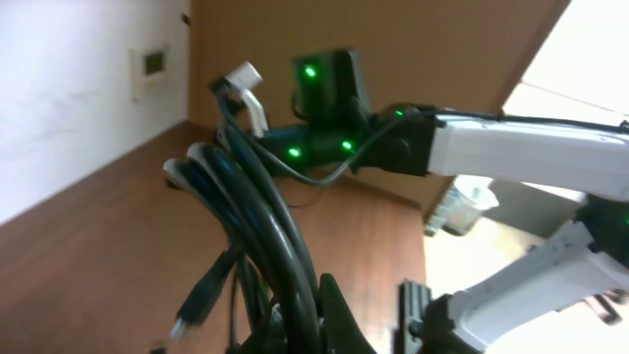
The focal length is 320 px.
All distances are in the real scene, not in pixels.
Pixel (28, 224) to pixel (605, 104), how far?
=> 2514 millimeters
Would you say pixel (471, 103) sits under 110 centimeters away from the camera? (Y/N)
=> Y
